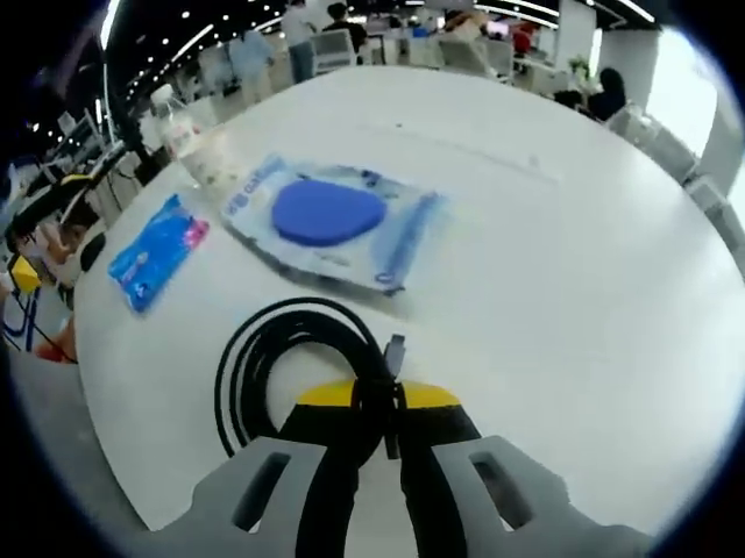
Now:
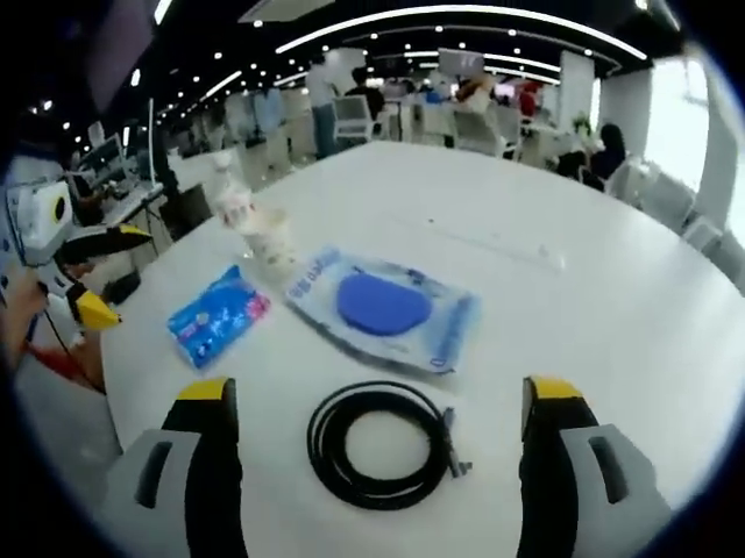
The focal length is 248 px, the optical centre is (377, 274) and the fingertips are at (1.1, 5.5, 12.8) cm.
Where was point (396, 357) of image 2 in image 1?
[331, 271]
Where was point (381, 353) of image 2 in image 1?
[312, 268]
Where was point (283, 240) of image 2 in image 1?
[221, 154]
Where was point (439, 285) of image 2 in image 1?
[397, 184]
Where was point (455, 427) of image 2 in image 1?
[405, 362]
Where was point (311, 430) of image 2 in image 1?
[224, 365]
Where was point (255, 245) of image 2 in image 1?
[191, 167]
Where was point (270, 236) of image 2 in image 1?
[206, 153]
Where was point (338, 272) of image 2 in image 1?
[279, 181]
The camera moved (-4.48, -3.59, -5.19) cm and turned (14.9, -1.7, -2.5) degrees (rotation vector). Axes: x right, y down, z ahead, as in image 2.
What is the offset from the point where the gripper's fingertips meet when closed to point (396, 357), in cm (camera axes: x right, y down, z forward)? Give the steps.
In image 1: (331, 271)
Lens distortion: small
Corrected for the turn = (331, 271) rotated by (-14.9, 1.7, 2.5) degrees = (336, 335)
Shift in x = 336 − 396 = -60 px
Pixels from centre = 336 − 377 = -41 px
Depth = (focal length × move right − pixels from centre × move ahead) / shift = (248 × (-4.48) − (-41) × (-5.19)) / (-60) = (-1111.04 − 212.79) / (-60) = -1323.83 / (-60) = 22.1 cm
Right of the camera ≈ 1.8 cm
Down from the camera ≈ 7.7 cm
From the fingertips = (right, down, depth) − fingertips = (1.8, 7.7, 22.1) − (1.1, 5.5, 12.8) = (0.7, 2.2, 9.3) cm
Would closing now pinch that exact spot? no
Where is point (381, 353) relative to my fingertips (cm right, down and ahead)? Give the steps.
In image 1: (312, 268)
Lens distortion: small
Corrected for the turn = (312, 268) rotated by (-14.9, 1.7, 2.5) degrees = (317, 331)
Shift in x = 317 − 381 = -64 px
Pixels from centre = 317 − 377 = -60 px
Depth = (focal length × move right − pixels from centre × move ahead) / shift = (248 × (-4.48) − (-60) × (-5.19)) / (-64) = (-1111.04 − 311.4) / (-64) = -1422.44 / (-64) = 22.2 cm
Right of the camera ≈ 0.4 cm
Down from the camera ≈ 7.4 cm
From the fingertips = (right, down, depth) − fingertips = (0.4, 7.4, 22.2) − (1.1, 5.5, 12.8) = (-0.7, 1.9, 9.4) cm
Would closing now pinch that exact spot? no
